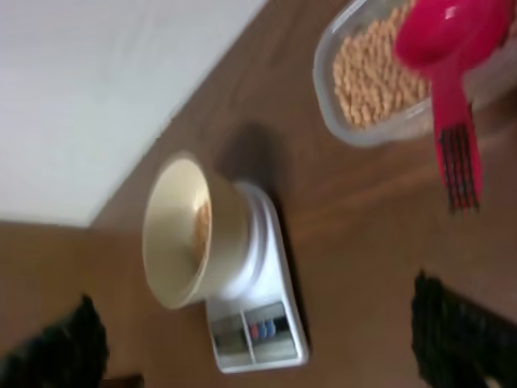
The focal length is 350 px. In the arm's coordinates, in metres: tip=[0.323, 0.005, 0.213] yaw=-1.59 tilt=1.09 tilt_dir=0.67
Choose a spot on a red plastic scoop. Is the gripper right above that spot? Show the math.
Red plastic scoop: pixel (455, 30)
Going straight down, the gripper lands at: (503, 315)
Offset right in the image ≈ 0.026 m (measured in the arm's xy plane; from this camera angle, the point appears left of the landing spot)
Offset up in the image ≈ 0.175 m
Image right, in the arm's axes = (cos(yaw), sin(yaw)) = (cos(-1.59), sin(-1.59)) = (-0.019, -1.000)
Image up, in the arm's axes = (-sin(yaw), cos(yaw)) = (1.000, -0.019)
Move = offset right * image right + offset up * image up = 0.026 * (-0.019, -1.000) + 0.175 * (1.000, -0.019) = (0.175, -0.029) m
New position = tip + move = (0.323, 0.005) + (0.175, -0.029) = (0.498, -0.024) m
Distance to move = sqrt(0.175^2 + (-0.029)^2) = 0.177 m
Lined up (within 0.02 m)? 0.177 >= 0.02, so no
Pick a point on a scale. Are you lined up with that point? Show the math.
Scale: pixel (253, 317)
Going straight down, the gripper lands at: (503, 315)
Offset right in the image ≈ -0.236 m
Offset up in the image ≈ -0.005 m
Image right, in the arm's axes = (cos(yaw), sin(yaw)) = (cos(-1.59), sin(-1.59)) = (-0.019, -1.000)
Image up, in the arm's axes = (-sin(yaw), cos(yaw)) = (1.000, -0.019)
Move = offset right * image right + offset up * image up = -0.236 * (-0.019, -1.000) + (-0.005) * (1.000, -0.019) = (-0.001, 0.236) m
New position = tip + move = (0.323, 0.005) + (-0.001, 0.236) = (0.322, 0.241) m
Distance to move = sqrt((-0.001)^2 + 0.236^2) = 0.236 m
Lined up (within 0.02 m)? 0.236 >= 0.02, so no
